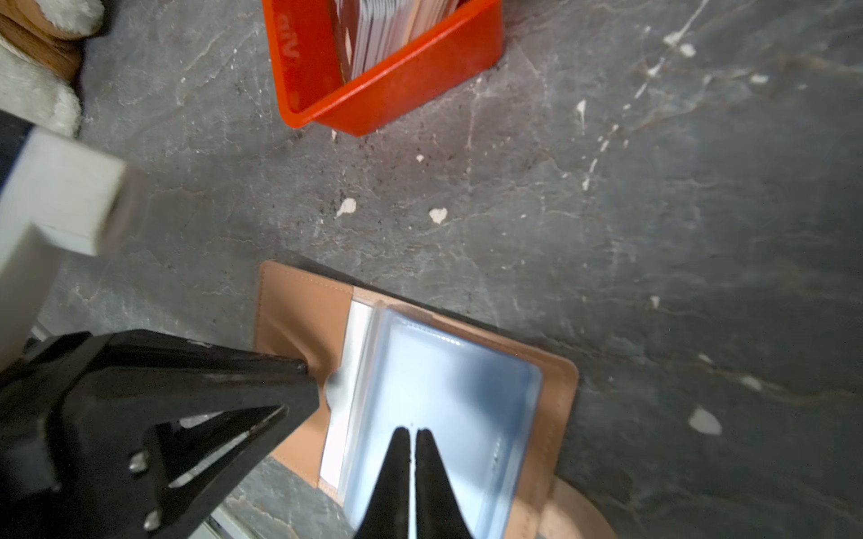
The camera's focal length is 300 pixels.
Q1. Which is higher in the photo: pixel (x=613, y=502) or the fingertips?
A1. the fingertips

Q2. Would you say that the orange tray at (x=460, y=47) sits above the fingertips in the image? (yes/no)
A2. yes

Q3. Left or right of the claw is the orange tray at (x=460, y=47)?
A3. right

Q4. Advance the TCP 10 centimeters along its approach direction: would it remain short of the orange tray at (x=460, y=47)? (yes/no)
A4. no

